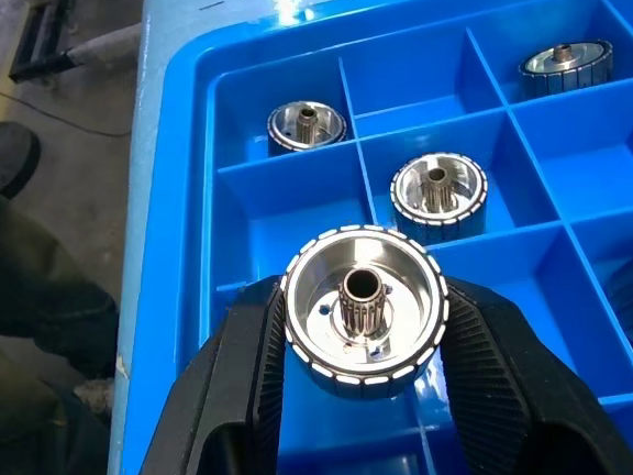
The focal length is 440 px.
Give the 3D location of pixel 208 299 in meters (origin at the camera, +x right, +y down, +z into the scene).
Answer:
(-0.031, 0.018, 0.125)

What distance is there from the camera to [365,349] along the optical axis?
90 mm

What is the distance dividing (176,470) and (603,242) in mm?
143

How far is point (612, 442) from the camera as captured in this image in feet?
0.190

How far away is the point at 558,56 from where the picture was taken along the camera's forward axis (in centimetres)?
17.1

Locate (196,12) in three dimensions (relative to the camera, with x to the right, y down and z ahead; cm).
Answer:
(-8.1, -15.1, 28.9)

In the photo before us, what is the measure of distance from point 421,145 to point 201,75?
91mm

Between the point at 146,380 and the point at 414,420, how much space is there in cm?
7.0

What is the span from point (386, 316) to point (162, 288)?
6.3 cm

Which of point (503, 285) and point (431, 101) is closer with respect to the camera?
point (503, 285)

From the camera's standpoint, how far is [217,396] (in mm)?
63

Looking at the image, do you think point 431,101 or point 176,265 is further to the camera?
point 431,101

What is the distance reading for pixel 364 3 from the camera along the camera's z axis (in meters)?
0.168

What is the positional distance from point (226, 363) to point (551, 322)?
11.9 cm

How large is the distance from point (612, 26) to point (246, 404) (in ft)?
0.631

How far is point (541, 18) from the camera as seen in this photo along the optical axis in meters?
0.173

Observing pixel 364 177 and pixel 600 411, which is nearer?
pixel 600 411

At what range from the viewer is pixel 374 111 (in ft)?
0.666

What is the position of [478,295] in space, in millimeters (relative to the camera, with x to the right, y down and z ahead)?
(32, 11, 85)

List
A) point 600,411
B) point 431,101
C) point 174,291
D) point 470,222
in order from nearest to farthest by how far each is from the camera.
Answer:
1. point 600,411
2. point 174,291
3. point 470,222
4. point 431,101

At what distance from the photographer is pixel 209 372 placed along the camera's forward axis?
0.067 metres

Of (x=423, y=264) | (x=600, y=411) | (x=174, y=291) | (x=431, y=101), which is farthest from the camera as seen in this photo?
(x=431, y=101)

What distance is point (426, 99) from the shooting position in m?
0.200
